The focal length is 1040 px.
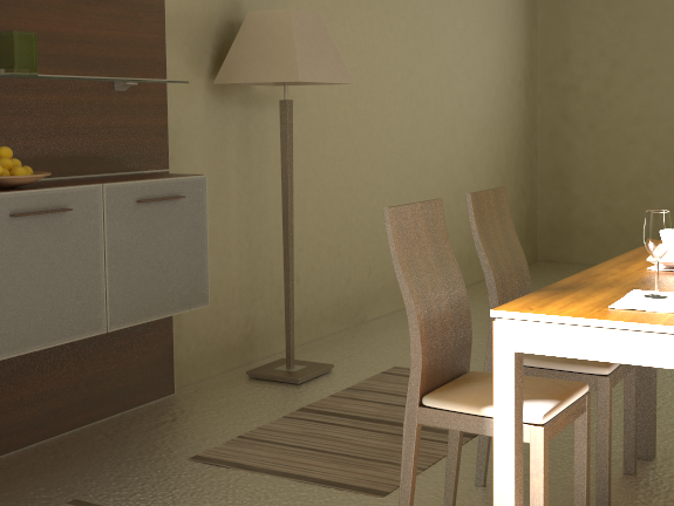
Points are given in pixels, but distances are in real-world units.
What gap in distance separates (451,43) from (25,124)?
3929 millimetres

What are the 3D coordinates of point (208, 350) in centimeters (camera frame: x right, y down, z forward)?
(-63, 48, 517)

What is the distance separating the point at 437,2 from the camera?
7.06 metres

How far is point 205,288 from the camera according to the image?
14.8 feet

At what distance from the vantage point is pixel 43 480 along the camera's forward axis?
3807 millimetres

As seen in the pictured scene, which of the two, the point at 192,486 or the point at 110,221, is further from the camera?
the point at 110,221

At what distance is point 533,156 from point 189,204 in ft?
16.3

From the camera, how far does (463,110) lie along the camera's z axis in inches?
296

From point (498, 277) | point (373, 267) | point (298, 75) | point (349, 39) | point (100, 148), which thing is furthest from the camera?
point (373, 267)

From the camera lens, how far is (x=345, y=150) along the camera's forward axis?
20.2 ft

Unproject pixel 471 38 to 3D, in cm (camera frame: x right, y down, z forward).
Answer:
(99, -159, 756)

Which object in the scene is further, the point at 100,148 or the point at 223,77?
the point at 223,77

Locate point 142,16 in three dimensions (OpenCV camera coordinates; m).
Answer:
(-0.85, -1.04, 4.56)

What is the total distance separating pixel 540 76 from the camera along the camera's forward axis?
873 cm

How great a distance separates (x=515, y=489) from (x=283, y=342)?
314 cm

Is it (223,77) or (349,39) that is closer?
(223,77)

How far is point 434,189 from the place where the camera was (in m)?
7.17

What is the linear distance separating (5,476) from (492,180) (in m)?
5.00

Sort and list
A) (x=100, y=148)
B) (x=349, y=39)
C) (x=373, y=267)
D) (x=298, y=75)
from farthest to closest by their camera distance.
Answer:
(x=373, y=267) → (x=349, y=39) → (x=298, y=75) → (x=100, y=148)

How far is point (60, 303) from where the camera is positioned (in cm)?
381

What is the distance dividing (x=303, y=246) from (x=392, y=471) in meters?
2.23

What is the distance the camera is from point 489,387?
3.05m

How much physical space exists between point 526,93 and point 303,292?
141 inches
